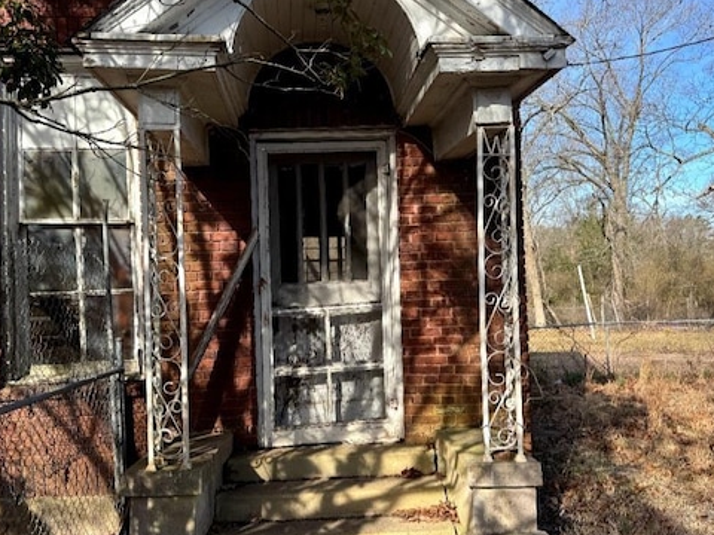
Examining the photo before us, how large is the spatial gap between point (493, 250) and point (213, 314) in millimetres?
2164

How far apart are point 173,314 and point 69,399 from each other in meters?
1.00

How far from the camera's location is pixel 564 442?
21.8 ft

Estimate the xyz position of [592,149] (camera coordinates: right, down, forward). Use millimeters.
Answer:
(11227, -5642, 30369)

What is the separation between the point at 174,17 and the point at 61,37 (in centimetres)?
169

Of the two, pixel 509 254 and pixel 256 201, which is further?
pixel 256 201

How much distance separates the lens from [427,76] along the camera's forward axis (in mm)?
4035

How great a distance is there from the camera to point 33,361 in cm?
495

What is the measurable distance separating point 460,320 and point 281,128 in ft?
6.77

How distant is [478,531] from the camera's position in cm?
393

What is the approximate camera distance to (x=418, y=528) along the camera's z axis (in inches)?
164

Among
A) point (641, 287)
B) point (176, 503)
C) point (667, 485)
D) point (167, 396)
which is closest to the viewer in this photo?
point (176, 503)

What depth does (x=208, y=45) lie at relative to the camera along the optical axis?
147 inches

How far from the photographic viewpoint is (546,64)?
375 centimetres

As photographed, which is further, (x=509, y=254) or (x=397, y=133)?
(x=397, y=133)

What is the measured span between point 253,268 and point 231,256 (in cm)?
20

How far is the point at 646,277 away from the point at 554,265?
5608mm

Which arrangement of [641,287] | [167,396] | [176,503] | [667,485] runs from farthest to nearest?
[641,287]
[667,485]
[167,396]
[176,503]

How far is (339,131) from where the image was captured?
16.6 feet

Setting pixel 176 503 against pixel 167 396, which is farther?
pixel 167 396

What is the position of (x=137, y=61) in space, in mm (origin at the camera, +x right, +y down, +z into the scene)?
(-1273, -1196, 3673)

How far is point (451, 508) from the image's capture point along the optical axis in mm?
4370

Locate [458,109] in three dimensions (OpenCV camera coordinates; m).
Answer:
(0.70, -1.09, 4.36)
